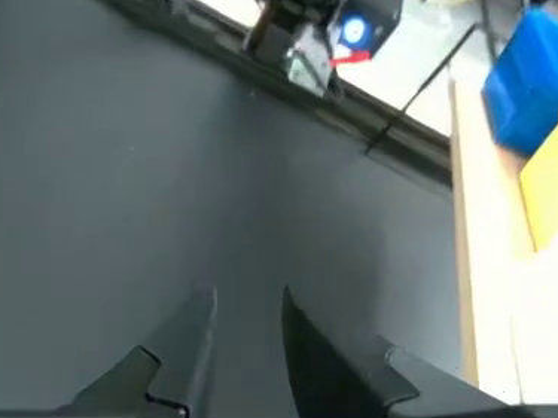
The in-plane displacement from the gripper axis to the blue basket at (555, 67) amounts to 234 millimetres to the right and 45 millimetres up.
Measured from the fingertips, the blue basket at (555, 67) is 359 millimetres away.
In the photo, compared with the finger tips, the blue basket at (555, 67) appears higher.
